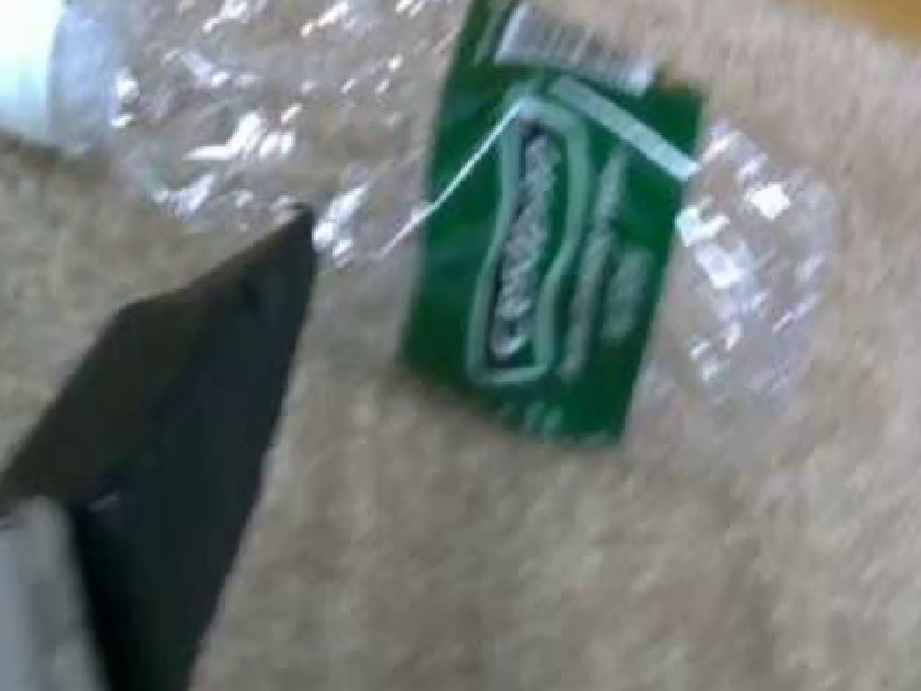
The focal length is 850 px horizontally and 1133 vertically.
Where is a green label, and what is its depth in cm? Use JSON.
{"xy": [564, 144], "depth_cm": 16.2}
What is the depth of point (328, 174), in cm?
16.2
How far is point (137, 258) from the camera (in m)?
0.174
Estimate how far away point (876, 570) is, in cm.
21.7
